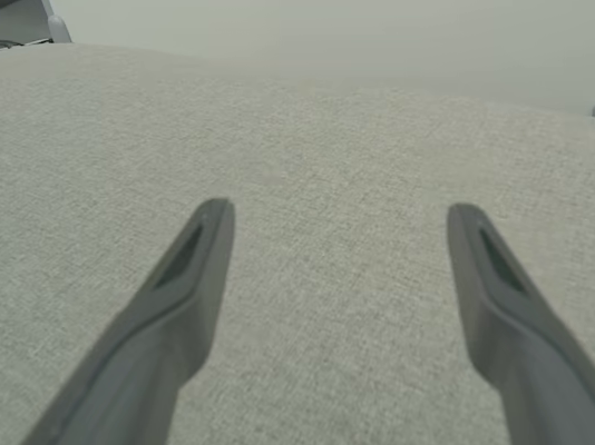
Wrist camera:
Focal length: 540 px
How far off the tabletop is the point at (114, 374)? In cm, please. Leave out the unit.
9.2
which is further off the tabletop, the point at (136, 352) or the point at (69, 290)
point at (136, 352)
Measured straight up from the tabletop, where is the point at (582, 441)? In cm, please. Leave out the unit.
8.6
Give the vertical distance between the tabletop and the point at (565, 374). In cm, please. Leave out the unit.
8.6
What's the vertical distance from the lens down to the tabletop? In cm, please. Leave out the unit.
14.8
